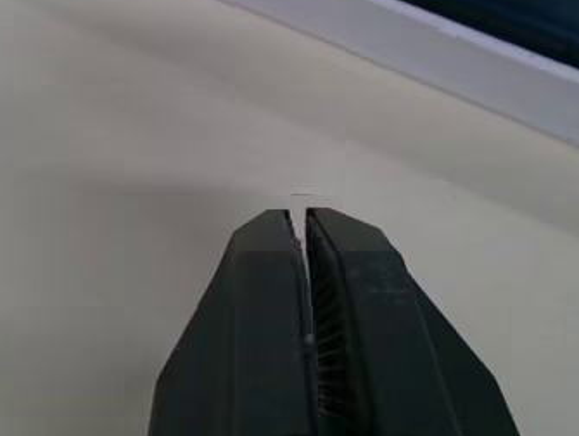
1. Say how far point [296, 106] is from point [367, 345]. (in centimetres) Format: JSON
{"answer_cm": 7.5}
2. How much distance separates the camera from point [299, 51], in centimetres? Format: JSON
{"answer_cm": 13.8}
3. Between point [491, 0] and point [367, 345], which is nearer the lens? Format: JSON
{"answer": "point [367, 345]"}
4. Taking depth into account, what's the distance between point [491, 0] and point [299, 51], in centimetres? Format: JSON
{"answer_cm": 3.8}
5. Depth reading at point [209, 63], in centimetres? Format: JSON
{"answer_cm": 13.6}
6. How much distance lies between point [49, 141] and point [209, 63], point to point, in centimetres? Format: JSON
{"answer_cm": 3.5}
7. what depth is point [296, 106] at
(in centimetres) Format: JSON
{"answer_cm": 13.4}
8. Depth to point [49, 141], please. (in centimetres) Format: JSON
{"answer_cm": 12.7}
